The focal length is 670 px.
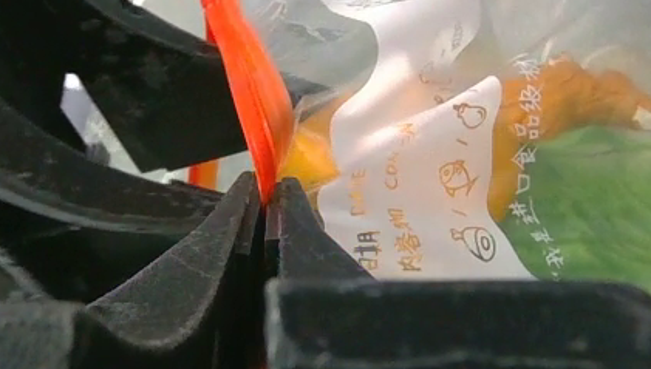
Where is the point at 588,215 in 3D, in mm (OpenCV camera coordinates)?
(107, 12, 281)

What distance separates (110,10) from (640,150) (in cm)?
21.7

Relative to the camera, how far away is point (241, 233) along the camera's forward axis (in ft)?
0.36

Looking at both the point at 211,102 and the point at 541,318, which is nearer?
the point at 541,318

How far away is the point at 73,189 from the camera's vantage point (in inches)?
5.76

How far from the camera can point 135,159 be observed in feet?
0.77

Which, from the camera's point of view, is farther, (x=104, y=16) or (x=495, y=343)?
(x=104, y=16)

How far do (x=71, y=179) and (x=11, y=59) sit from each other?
0.05 metres

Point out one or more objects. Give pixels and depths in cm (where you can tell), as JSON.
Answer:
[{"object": "bag", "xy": [617, 50], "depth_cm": 35.8}, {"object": "orange fruit", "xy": [569, 99]}, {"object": "zipper strip", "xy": [248, 87]}]

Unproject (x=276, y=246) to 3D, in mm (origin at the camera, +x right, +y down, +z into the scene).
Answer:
(-8, 9, 103)

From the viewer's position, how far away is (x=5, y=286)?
16.0 centimetres

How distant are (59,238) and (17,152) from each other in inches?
1.08

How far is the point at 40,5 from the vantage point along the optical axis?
0.615 ft

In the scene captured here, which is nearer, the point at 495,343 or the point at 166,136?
the point at 495,343

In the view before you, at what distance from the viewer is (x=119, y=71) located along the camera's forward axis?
20.6 centimetres

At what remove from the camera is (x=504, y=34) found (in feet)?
1.32

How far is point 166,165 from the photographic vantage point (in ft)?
0.78

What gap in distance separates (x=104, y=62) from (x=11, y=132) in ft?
0.23
